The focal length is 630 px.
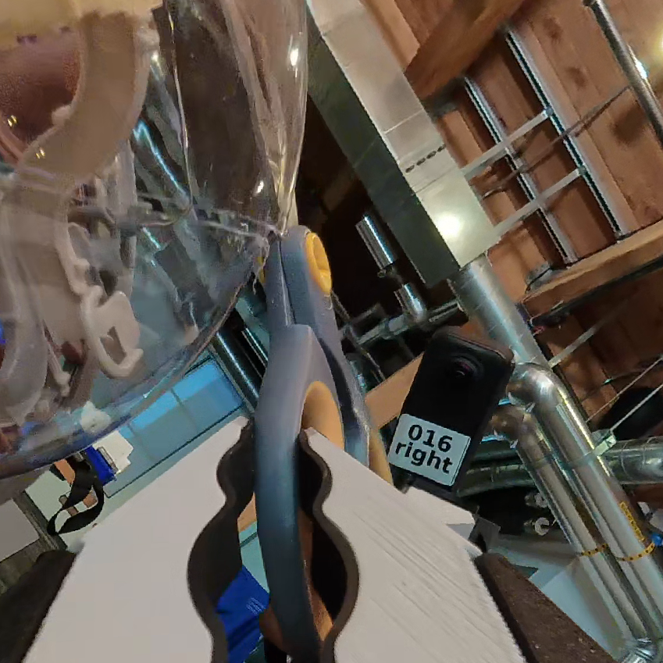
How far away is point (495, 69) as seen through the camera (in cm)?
359.8

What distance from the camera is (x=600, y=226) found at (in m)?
3.48

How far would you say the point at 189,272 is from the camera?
13.6 cm

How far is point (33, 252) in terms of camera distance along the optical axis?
4.20 inches

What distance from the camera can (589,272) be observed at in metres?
3.13

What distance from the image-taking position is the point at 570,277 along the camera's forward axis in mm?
3304

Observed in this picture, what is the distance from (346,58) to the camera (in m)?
3.08
